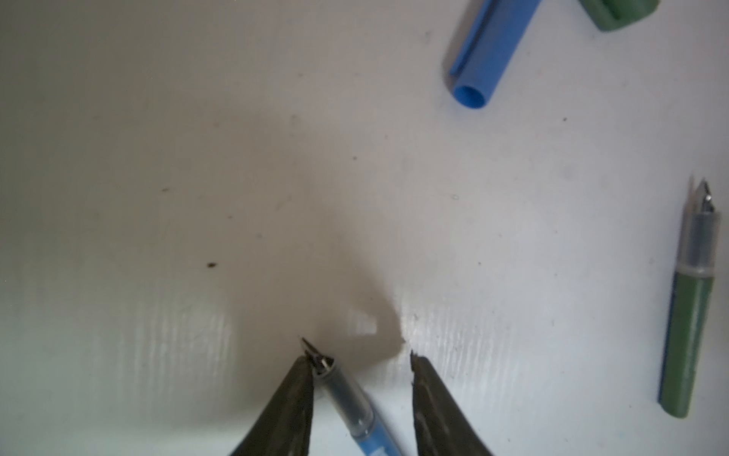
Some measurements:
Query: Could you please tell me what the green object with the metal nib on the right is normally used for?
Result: Writing with ink
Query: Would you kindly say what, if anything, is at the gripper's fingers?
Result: A blue pen with a clear front section and a metal nib lies between the two dark fingers, though a firm grip isn't clear.
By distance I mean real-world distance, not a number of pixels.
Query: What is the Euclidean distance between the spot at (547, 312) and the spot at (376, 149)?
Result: 0.105 metres
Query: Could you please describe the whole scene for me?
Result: A pale, speckled surface has a blue pen at the bottom between two dark gripper fingers, and a green pen on the right. A blue cap and part of a green object are near the top right. A soft shadow falls across the middle of the surface.
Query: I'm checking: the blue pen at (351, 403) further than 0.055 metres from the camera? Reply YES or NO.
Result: YES
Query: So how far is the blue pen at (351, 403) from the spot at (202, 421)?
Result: 0.055 metres
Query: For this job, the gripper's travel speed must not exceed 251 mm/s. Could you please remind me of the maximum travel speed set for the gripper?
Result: 251 mm/s
